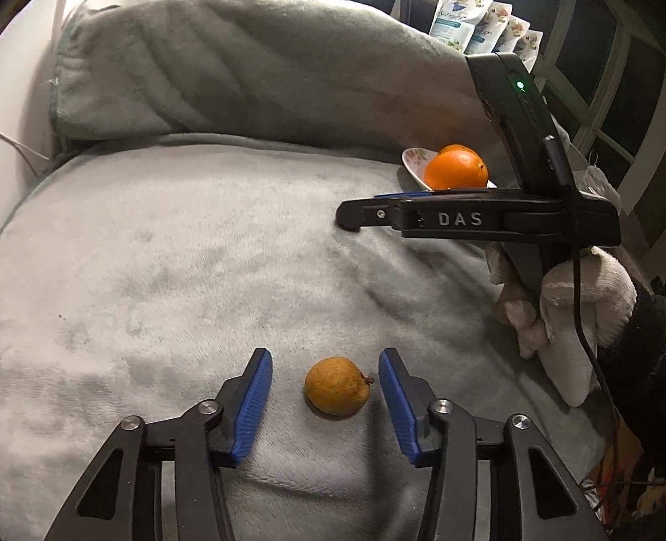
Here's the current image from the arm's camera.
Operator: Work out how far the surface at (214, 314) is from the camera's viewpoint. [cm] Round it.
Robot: 14 centimetres
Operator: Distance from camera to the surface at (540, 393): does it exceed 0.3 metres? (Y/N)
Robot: N
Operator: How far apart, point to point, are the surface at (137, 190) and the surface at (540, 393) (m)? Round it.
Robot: 0.38 metres
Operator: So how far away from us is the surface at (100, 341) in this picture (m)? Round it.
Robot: 0.10 metres
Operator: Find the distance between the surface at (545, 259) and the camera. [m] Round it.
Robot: 0.11 metres
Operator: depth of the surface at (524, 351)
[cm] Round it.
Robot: 15 centimetres
